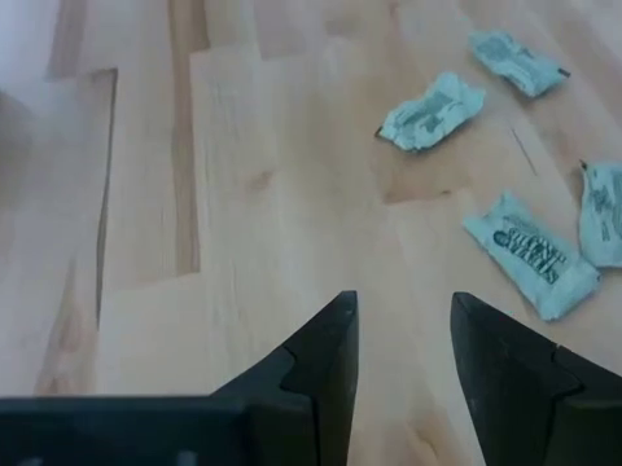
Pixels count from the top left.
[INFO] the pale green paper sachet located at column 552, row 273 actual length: 5.4 centimeters.
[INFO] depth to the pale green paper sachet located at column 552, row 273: 17.5 centimeters.
